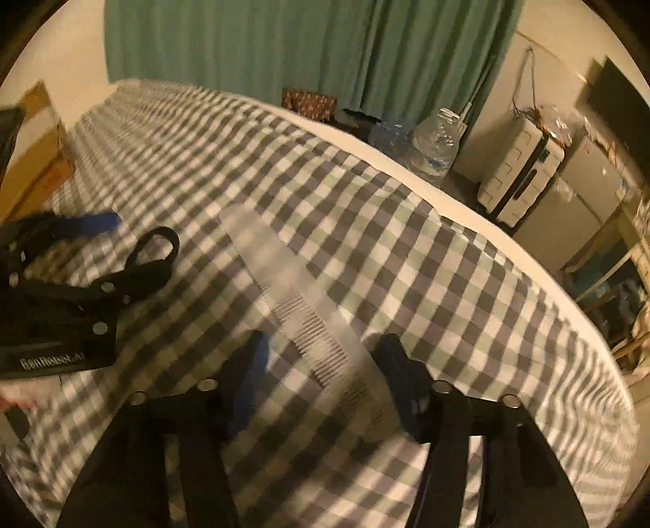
Does the white suitcase at 516,179 fall at a range of less than 60 cm from the camera? Answer: Nope.
Which is at a greater distance from the camera, the black looped handle at 156,248 or the spot at 381,129? Answer: The spot at 381,129.
The spot at 273,135 farther than the spot at 141,309 by? Answer: About 6.4 cm.
Please determine how far apart the white suitcase at 516,179 and the spot at 381,129 are. Answer: About 73.4 cm.
So how far away from us is the spot at 343,126 in this picture? Answer: About 134.7 cm.
Along the viewing direction, how far away is the spot at 332,277? Answer: About 11.6 cm.
